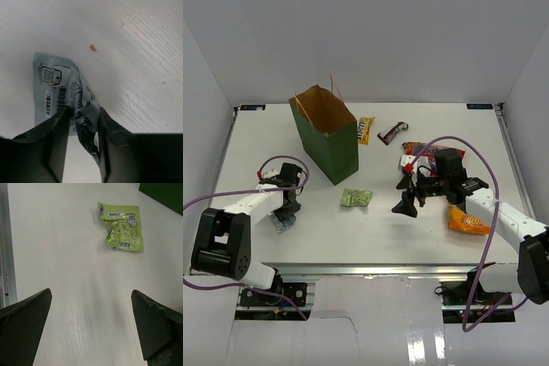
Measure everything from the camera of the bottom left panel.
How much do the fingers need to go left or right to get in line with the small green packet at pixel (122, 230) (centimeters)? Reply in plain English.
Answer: The left/right gap between the gripper fingers and the small green packet at pixel (122, 230) measures 5.1 cm right.
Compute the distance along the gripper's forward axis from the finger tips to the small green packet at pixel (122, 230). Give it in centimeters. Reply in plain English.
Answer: The forward distance from the fingertips along the approach axis to the small green packet at pixel (122, 230) is 15.7 cm.
